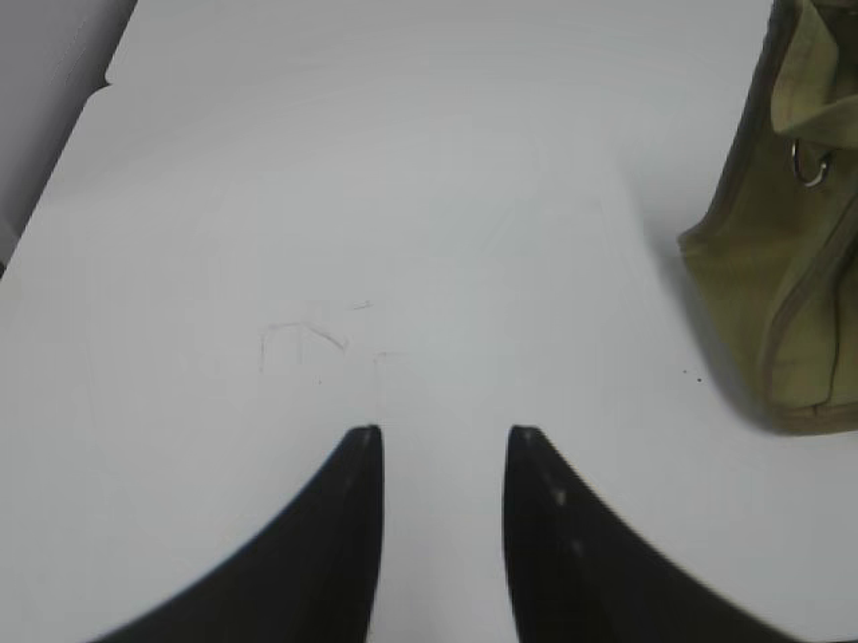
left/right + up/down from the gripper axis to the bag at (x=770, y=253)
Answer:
right by 18.3 cm, then down by 3.1 cm
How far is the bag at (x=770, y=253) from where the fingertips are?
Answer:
31.4 cm
